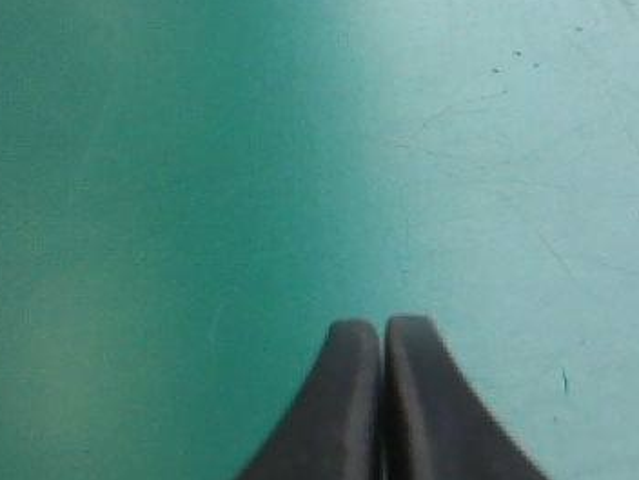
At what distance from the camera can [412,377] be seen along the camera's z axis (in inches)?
3.90

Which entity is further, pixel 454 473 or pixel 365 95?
pixel 365 95

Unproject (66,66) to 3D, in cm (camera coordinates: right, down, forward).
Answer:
(-11.1, -7.7, 39.8)

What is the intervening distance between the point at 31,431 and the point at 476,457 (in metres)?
0.24

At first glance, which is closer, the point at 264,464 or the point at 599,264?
the point at 264,464

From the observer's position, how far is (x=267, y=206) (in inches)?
13.16

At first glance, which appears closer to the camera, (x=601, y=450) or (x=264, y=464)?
(x=264, y=464)

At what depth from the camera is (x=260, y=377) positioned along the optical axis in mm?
294

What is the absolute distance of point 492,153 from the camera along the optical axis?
0.33 m

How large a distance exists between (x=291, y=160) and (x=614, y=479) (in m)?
0.16

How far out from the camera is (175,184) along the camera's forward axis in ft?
1.14

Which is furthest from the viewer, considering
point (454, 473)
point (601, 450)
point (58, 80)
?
point (58, 80)

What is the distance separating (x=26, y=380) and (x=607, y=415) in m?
0.18

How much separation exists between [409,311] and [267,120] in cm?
10.7

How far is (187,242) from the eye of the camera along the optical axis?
33.0 cm

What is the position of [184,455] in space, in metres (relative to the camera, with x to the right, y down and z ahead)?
(-0.040, 0.064, 0.283)

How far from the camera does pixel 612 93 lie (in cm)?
34.3

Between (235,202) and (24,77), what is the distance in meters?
0.13

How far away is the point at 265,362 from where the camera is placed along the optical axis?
29.7 cm

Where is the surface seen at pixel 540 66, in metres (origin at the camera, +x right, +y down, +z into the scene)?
(0.090, -0.071, 0.357)

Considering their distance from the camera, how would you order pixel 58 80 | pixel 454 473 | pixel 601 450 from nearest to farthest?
pixel 454 473 → pixel 601 450 → pixel 58 80

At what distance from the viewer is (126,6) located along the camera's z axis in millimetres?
418

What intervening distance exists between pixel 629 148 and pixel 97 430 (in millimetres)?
208
